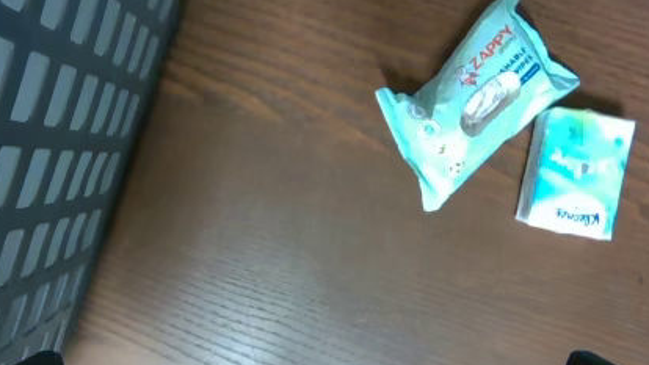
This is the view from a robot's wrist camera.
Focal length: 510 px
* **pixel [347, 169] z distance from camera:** 35 cm
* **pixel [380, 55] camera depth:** 34 cm
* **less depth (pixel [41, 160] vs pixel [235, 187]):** Pixel [41, 160]
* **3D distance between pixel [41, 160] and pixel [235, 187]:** 14 cm
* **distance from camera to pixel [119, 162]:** 33 cm
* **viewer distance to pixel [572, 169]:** 31 cm
